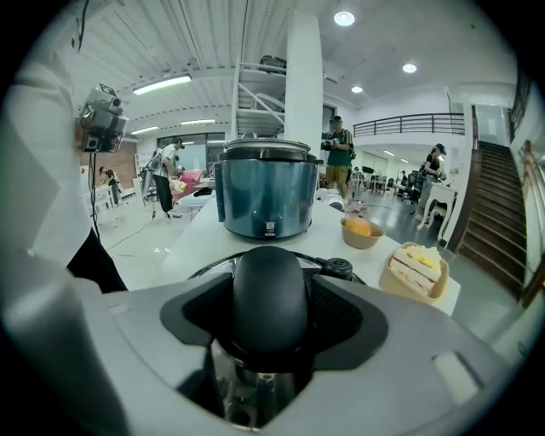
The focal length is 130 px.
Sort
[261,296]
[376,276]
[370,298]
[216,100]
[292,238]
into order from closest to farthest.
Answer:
[370,298] → [261,296] → [376,276] → [292,238] → [216,100]

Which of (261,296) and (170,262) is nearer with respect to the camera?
(261,296)

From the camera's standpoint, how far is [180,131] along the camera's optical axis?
4216 mm

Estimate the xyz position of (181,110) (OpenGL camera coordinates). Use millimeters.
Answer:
(-3011, 3419, -3002)

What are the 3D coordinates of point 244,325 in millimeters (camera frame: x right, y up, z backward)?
(-18, -71, -66)

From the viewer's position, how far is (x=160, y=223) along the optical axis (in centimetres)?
195.0

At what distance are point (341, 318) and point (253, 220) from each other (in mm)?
211

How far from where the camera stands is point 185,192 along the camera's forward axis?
8.102 ft

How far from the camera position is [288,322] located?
2.72 inches

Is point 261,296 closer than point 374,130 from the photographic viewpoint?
Yes

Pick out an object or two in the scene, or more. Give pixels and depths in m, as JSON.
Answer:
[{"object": "knob", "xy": [270, 297], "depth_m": 0.081}]

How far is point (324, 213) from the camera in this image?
0.508m

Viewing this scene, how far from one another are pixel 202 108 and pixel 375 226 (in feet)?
17.115

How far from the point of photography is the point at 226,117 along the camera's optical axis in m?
3.909

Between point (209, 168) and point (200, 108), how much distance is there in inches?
99.14

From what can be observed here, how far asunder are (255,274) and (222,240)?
22.9 cm

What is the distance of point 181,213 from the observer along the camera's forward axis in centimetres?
172.7

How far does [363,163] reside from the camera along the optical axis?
5838mm
